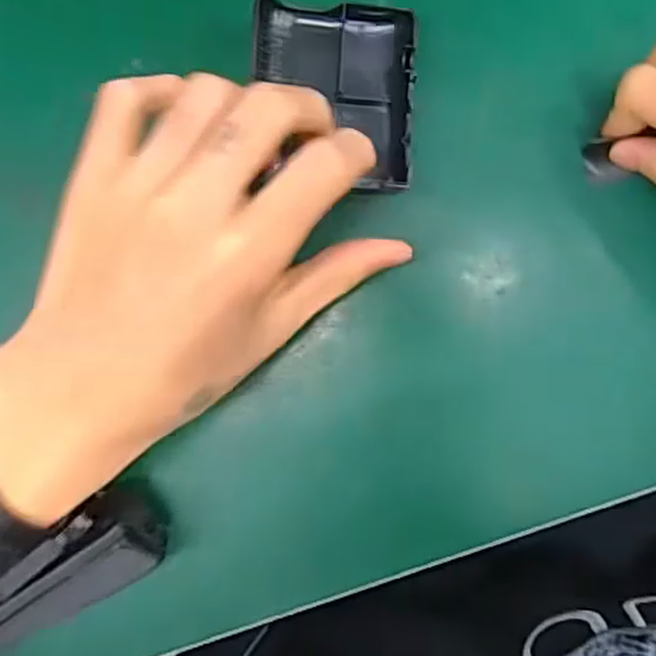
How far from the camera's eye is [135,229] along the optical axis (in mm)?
232

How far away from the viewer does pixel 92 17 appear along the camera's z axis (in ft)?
1.099

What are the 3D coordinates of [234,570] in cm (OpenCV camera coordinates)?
(-3.6, 10.0, 34.3)

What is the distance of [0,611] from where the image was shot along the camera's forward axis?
11.50 inches

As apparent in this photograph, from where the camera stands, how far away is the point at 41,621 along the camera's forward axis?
0.301m

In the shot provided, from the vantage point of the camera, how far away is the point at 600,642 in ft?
0.874

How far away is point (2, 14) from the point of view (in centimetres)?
32.4

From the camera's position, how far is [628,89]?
25.2cm

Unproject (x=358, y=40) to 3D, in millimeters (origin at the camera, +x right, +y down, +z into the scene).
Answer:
(14, -127, 288)

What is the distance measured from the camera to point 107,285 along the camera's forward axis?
23.7 centimetres

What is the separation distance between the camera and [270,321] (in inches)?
10.27

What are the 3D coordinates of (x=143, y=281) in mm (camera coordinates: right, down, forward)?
(-55, -18, 230)
